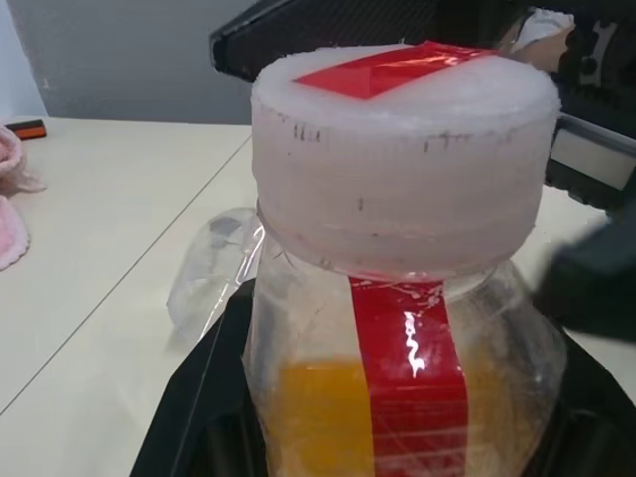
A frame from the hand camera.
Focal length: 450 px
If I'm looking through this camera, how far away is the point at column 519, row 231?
6.1 cm.
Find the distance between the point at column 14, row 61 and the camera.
70.8 cm.
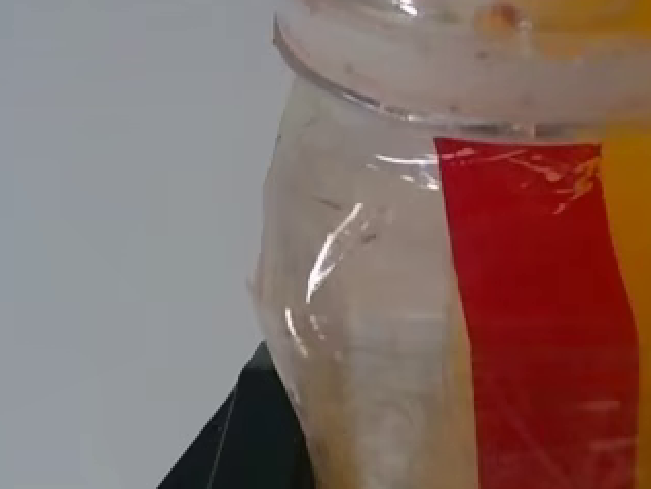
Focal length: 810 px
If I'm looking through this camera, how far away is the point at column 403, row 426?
6.1 cm.
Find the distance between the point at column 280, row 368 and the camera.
7.0 cm.
